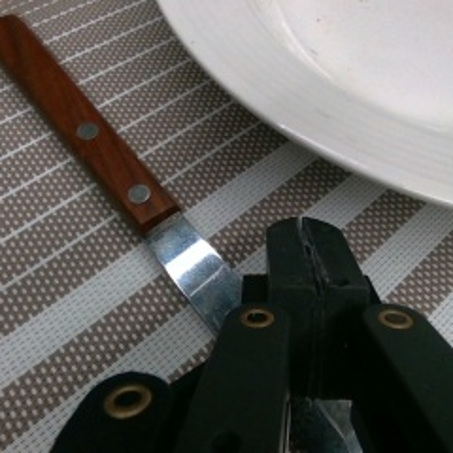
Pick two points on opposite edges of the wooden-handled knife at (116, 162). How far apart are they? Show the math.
Real span ≈ 1.2 cm
Endpoints: (97, 179), (130, 151)
Apparent span = √((130 - 97)² + (179 - 151)²) = 43 px
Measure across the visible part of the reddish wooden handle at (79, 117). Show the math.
Real span ≈ 1.4 cm
Endpoints: (59, 135), (93, 106)
Apparent span = √((93 - 59)² + (135 - 106)²) = 45 px
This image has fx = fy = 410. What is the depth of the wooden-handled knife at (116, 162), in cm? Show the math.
Depth = focal length × real span / apparent span = 410 × 1.2 / 43 = 11.4 cm
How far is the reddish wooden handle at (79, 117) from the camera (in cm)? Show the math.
Depth = focal length × real span / apparent span = 410 × 1.4 / 45 = 12.8 cm
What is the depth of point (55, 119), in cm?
12.5
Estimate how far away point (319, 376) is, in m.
0.078
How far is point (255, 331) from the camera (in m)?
0.067
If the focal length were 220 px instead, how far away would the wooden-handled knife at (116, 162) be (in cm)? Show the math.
Depth = focal length × real span / apparent span = 220 × 1.2 / 43 = 6.1 cm
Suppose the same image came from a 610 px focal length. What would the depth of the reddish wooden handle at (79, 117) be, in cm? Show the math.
Depth = focal length × real span / apparent span = 610 × 1.4 / 45 = 19.0 cm
